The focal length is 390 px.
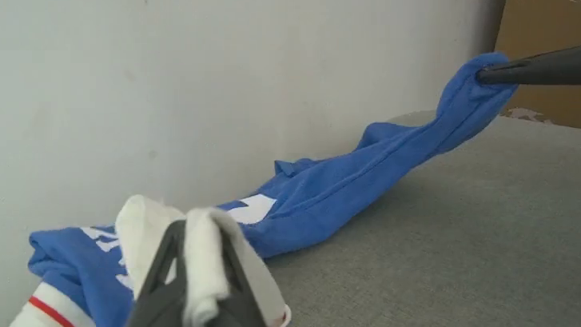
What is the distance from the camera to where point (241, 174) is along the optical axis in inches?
20.76

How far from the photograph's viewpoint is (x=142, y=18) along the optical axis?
35.4cm

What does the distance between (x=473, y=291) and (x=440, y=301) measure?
0.077 ft

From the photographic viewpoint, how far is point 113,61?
343mm

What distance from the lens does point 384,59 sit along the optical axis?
2.369 ft

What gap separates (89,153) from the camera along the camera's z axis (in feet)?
1.147

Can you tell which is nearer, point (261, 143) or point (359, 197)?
point (359, 197)

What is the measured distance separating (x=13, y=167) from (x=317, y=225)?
25.7 cm

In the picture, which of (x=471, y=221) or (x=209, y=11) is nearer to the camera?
(x=471, y=221)

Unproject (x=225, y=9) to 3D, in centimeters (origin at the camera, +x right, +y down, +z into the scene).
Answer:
(-7.0, -16.6, 42.7)

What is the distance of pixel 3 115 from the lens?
281 millimetres

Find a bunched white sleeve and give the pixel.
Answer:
(143, 225)

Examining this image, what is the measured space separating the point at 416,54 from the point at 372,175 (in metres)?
0.560

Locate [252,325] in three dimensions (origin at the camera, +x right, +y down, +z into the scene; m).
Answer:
(-0.007, 0.028, 0.068)

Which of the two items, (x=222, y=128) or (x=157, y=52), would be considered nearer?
(x=157, y=52)

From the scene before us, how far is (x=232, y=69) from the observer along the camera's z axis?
0.462 m

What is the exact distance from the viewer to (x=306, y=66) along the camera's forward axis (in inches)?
22.24

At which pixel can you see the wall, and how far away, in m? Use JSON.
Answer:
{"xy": [18, 57], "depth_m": 0.278}

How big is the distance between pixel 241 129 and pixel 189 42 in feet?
0.444

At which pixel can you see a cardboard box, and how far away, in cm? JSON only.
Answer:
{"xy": [571, 1], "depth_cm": 91.8}
